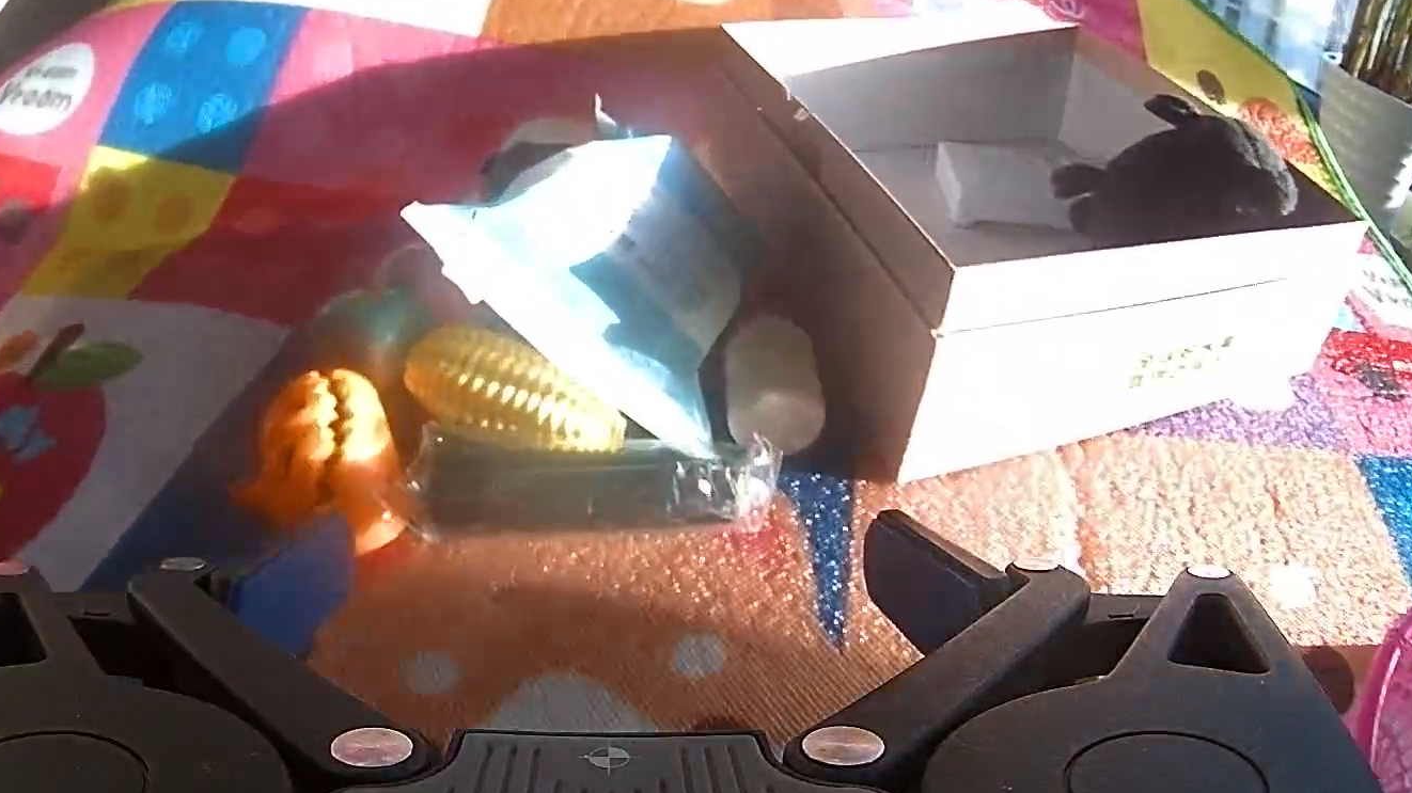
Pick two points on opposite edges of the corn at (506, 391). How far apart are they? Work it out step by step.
Actual span: about 6.4 cm
Edges: (409, 352), (623, 439)
Span in pixels = sqrt((623 - 409)^2 + (439 - 352)^2) = 231 px
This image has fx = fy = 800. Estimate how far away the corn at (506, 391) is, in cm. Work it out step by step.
Distance from the camera = focal length * actual span / span in pixels = 800 * 6.4 / 231 = 22.2 cm
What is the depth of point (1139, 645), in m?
0.069
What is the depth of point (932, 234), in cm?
30.1
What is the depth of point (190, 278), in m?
0.307
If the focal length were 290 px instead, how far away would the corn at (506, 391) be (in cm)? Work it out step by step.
Distance from the camera = focal length * actual span / span in pixels = 290 * 6.4 / 231 = 8.0 cm
